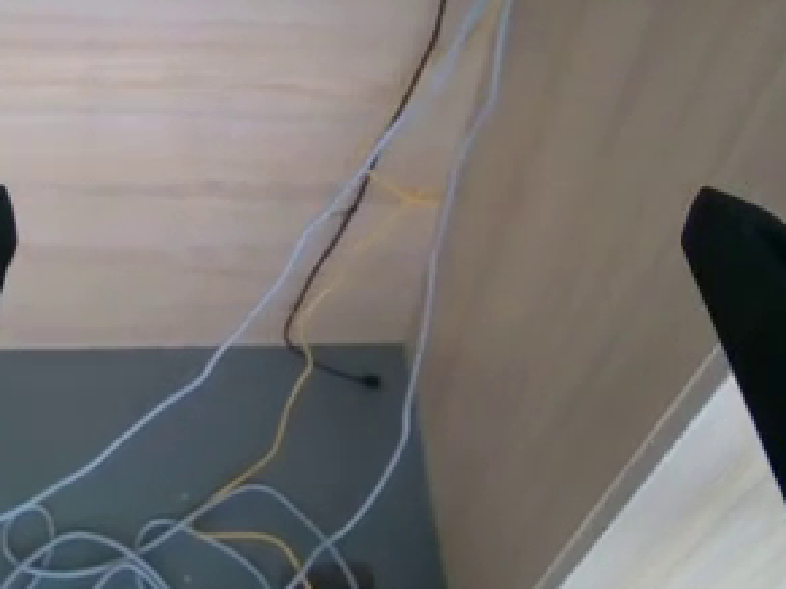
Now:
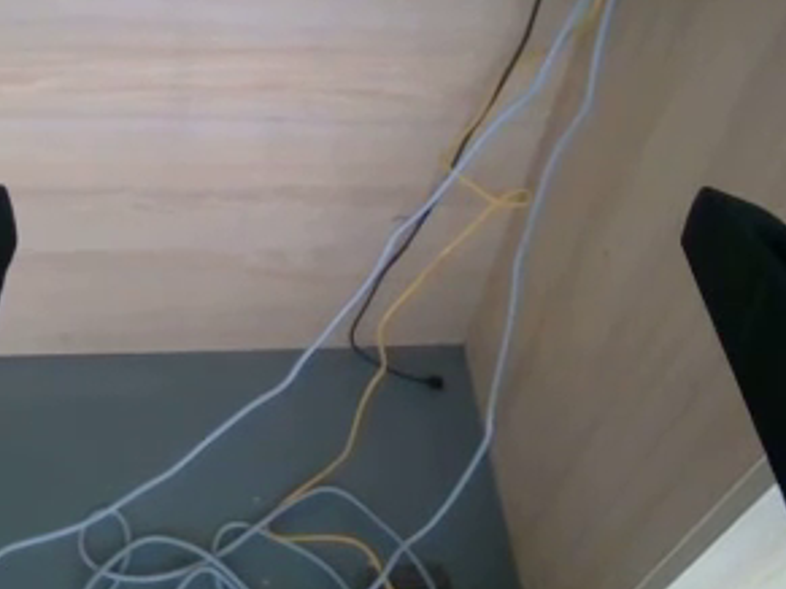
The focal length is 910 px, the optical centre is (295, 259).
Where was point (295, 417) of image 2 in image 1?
[227, 414]
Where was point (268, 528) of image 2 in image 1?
[193, 525]
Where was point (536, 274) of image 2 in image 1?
[457, 271]
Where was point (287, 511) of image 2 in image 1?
[213, 508]
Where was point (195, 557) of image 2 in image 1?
[117, 554]
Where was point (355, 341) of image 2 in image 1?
[289, 339]
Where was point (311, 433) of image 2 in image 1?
[242, 430]
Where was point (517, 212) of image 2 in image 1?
[443, 209]
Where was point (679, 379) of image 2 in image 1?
[569, 376]
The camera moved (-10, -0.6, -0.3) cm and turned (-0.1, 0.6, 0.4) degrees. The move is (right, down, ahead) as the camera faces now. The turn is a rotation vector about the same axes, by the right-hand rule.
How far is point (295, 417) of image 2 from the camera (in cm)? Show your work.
In image 1: (227, 414)
Lens distortion: small
Corrected for the turn = (227, 414) rotated by (0.1, -0.6, -0.4) degrees = (219, 413)
Shift in x = 219 - 295 = -76 px
Pixels from centre = 219 - 295 = -76 px
Depth = (focal length * move right - pixels from centre * move ahead) / shift = (910 * (-10) - (-76) * (-0.3)) / (-76) = (-9100 - 22.8) / (-76) = -9122.8 / (-76) = 120.0 cm
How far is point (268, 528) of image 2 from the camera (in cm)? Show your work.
In image 1: (193, 525)
Lens distortion: small
Corrected for the turn = (193, 525) rotated by (0.1, -0.6, -0.4) degrees = (185, 524)
Shift in x = 185 - 268 = -83 px
Pixels from centre = 185 - 295 = -110 px
Depth = (focal length * move right - pixels from centre * move ahead) / shift = (910 * (-10) - (-110) * (-0.3)) / (-83) = (-9100 - 33) / (-83) = -9133 / (-83) = 110.0 cm
